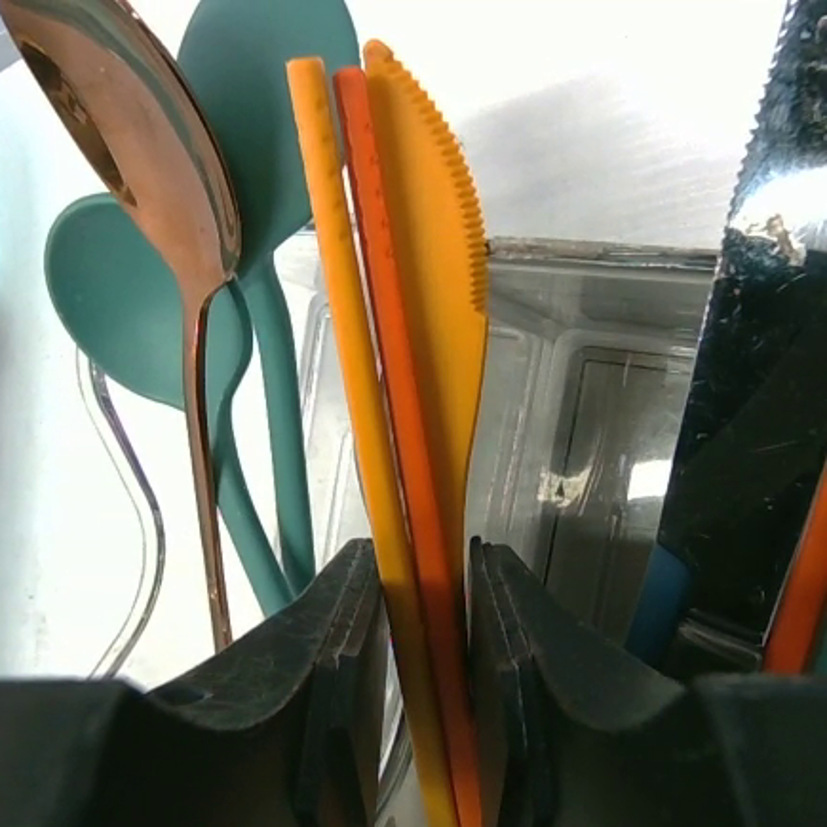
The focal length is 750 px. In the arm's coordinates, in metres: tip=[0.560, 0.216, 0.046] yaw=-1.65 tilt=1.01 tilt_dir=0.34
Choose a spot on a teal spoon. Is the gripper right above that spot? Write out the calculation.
Teal spoon: pixel (238, 42)
Where the gripper would land: (494, 535)
Gap right in the picture ~ -0.003 m
Gap up in the picture ~ 0.081 m
Picture right, in the arm's axes = (cos(yaw), sin(yaw)) = (cos(-1.65), sin(-1.65)) = (-0.079, -0.997)
Picture up, in the arm's axes = (-sin(yaw), cos(yaw)) = (0.997, -0.079)
Move = gap right * picture right + gap up * picture up = -0.003 * (-0.079, -0.997) + 0.081 * (0.997, -0.079) = (0.081, -0.003) m
Target = tip + move = (0.560, 0.216) + (0.081, -0.003) = (0.641, 0.213) m
Distance to move = sqrt(0.081**2 + (-0.003)**2) = 0.081 m
Lined up (within 0.02 m)? 0.081 >= 0.02, so no
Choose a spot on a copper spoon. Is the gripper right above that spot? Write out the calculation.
Copper spoon: pixel (116, 90)
Where the gripper would land: (494, 535)
Gap right in the picture ~ -0.010 m
Gap up in the picture ~ 0.068 m
Picture right, in the arm's axes = (cos(yaw), sin(yaw)) = (cos(-1.65), sin(-1.65)) = (-0.079, -0.997)
Picture up, in the arm's axes = (-sin(yaw), cos(yaw)) = (0.997, -0.079)
Move = gap right * picture right + gap up * picture up = -0.010 * (-0.079, -0.997) + 0.068 * (0.997, -0.079) = (0.069, 0.005) m
Target = tip + move = (0.560, 0.216) + (0.069, 0.005) = (0.629, 0.221) m
Distance to move = sqrt(0.069**2 + 0.005**2) = 0.069 m
Lined up (within 0.02 m)? 0.069 >= 0.02, so no
